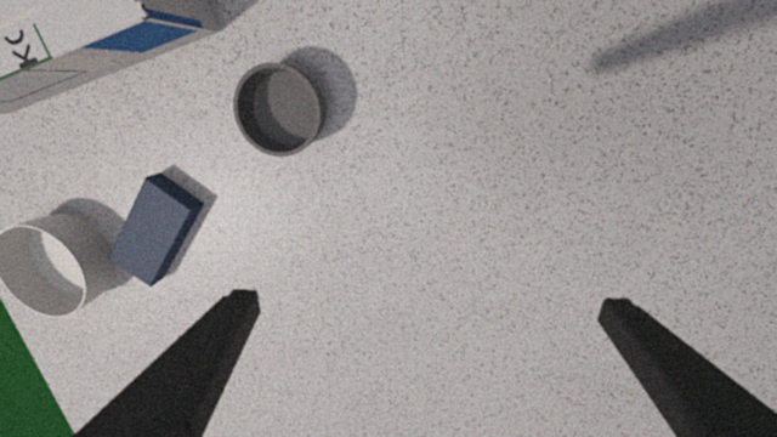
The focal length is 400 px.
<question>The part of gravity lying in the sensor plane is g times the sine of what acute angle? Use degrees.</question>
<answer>21</answer>
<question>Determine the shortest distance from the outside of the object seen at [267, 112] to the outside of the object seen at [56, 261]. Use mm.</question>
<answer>139</answer>
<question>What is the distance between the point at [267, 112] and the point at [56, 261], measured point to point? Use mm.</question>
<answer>196</answer>
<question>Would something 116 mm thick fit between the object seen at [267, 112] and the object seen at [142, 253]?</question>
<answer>No.</answer>
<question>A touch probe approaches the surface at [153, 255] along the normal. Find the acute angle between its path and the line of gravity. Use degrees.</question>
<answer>0</answer>
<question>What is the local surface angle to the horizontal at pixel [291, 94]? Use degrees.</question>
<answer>0</answer>
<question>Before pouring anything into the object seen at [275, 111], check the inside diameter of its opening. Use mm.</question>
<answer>42</answer>
